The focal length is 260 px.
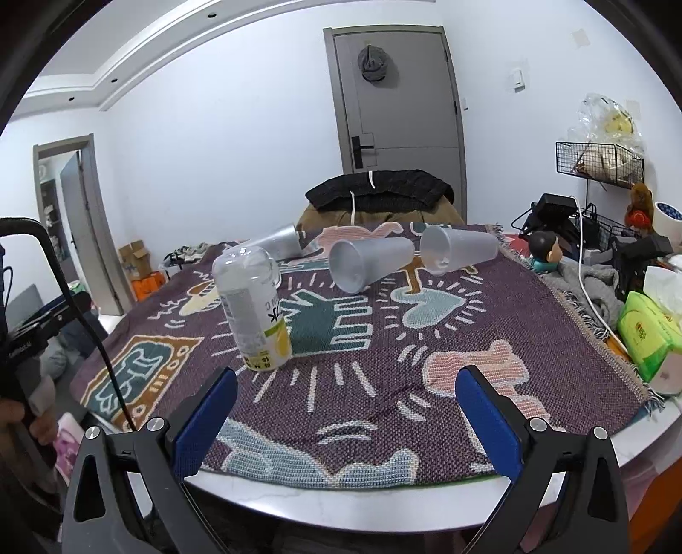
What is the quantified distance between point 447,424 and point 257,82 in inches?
85.75

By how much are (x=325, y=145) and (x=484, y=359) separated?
1797 mm

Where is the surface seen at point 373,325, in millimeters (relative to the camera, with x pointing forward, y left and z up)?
(339, -37, -42)

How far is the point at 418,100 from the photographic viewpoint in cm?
141.2

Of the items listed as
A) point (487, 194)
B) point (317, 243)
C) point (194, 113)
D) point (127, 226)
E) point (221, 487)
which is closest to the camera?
point (221, 487)

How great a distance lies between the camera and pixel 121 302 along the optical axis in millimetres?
2200

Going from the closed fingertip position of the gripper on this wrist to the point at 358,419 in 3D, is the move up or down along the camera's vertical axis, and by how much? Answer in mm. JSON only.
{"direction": "down", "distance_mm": 73}

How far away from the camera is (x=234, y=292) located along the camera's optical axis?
238 millimetres

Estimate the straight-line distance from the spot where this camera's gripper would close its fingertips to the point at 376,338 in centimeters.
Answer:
18.9

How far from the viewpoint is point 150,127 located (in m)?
1.500

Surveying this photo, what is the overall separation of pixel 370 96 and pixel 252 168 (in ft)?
3.298

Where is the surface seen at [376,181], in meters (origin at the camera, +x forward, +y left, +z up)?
(0.830, -0.107, 0.379)

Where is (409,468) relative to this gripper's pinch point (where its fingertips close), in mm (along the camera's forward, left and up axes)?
(32, -47, -95)

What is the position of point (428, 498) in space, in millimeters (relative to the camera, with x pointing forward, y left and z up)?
(140, -60, -148)

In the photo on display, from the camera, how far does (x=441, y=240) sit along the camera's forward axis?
41.9cm

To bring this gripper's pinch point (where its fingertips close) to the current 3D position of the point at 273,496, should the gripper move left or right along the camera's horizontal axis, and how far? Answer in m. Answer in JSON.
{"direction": "left", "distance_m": 0.056}

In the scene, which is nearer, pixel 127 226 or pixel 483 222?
pixel 483 222

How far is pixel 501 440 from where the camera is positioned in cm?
6.4

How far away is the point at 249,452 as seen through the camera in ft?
0.615

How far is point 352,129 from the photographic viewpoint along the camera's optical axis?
5.108 ft

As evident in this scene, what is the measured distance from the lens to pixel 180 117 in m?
1.487

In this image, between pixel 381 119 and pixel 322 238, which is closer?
pixel 322 238

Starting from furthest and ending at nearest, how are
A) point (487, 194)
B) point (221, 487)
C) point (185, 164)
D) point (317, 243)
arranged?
point (185, 164) > point (487, 194) > point (317, 243) > point (221, 487)

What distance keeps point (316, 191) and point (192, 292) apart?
54.1 centimetres

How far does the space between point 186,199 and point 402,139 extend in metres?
1.792

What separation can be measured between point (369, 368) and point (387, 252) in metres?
0.215

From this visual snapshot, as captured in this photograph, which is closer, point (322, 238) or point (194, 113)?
point (322, 238)
